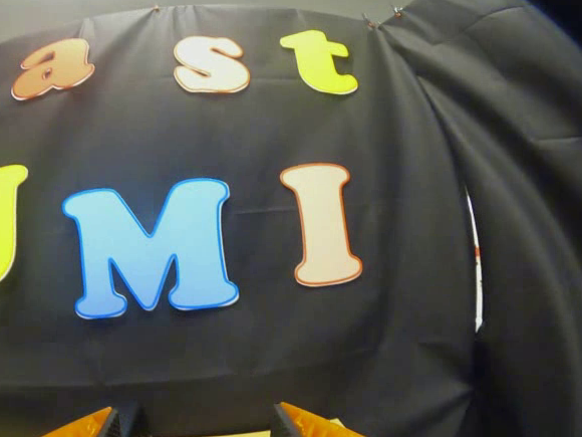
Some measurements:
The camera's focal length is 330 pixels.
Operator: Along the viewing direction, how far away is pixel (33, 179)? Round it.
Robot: 52 cm.
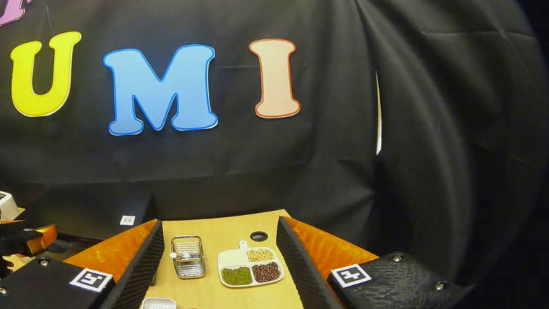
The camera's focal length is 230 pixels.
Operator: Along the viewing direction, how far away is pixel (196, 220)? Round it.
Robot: 70 cm.
